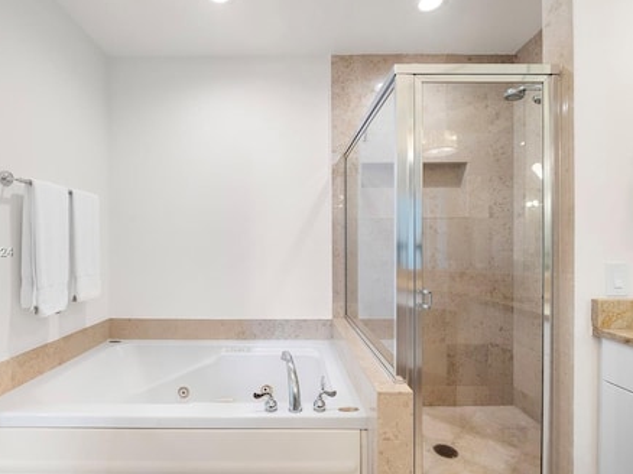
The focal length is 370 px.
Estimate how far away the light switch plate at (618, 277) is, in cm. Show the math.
Endpoints: (616, 262), (616, 296)
Physical size ≈ 12.0 cm
Size in pixels = 296 − 262 = 34 px
Distance from the camera = focal length × physical size ÷ size in pixels = 370 × 12.0 ÷ 34 = 130.6 cm
